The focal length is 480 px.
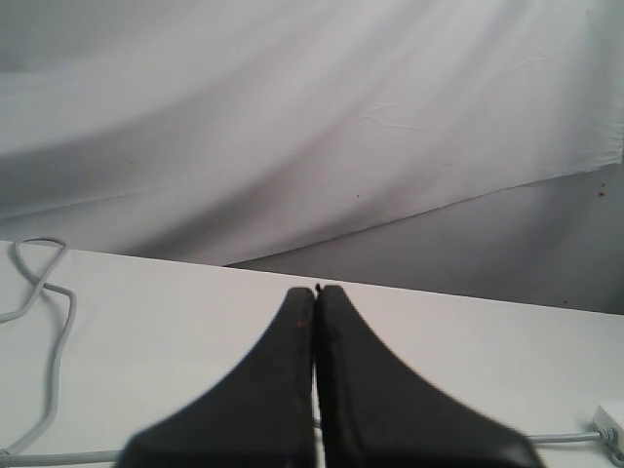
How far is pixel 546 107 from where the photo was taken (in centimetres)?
95.6

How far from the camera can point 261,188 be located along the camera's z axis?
0.92m

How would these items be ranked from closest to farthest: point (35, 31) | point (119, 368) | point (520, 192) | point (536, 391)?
point (119, 368), point (536, 391), point (35, 31), point (520, 192)

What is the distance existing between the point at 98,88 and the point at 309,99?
1.158 feet

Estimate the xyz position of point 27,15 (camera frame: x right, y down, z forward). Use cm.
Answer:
(-42.5, -29.6, 72.8)

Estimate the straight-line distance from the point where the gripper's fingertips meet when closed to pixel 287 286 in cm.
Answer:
56.0

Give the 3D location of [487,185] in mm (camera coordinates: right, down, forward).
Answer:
(368, -55, 1001)

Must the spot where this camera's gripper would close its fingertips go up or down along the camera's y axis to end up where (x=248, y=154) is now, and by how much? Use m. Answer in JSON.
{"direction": "up", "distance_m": 0.138}

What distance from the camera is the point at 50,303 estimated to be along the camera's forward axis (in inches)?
21.31

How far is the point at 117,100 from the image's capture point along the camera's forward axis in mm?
787

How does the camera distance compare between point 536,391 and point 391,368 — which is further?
point 536,391

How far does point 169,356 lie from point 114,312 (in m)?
0.10

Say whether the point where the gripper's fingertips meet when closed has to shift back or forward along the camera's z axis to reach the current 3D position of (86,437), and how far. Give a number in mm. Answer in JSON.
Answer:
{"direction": "forward", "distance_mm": 254}

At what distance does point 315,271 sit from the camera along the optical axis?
1.02m

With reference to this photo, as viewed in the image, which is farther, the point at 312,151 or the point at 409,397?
the point at 312,151

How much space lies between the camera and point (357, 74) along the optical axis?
0.89 meters

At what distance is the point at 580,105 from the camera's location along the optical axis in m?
0.96

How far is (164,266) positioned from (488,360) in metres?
0.44

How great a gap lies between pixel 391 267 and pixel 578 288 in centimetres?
43.5

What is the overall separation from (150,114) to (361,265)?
1.707ft

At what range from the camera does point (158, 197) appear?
86.5cm

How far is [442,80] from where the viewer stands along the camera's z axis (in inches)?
36.26

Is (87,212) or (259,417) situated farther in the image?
(87,212)

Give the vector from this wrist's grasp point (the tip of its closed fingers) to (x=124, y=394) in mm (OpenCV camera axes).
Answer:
(-165, 128, 306)

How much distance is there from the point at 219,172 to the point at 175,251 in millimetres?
173

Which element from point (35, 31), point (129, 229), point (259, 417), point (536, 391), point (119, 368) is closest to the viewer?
point (259, 417)

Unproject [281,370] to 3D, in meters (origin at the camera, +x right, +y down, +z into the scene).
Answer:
(-0.005, 0.025, 0.077)
